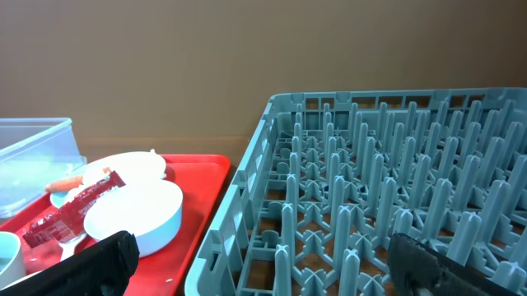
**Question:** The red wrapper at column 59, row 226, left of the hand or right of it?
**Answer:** Left

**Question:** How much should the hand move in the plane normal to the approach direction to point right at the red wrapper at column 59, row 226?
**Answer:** Left: 259 mm / down: 162 mm

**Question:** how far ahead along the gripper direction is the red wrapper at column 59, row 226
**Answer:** 192 mm

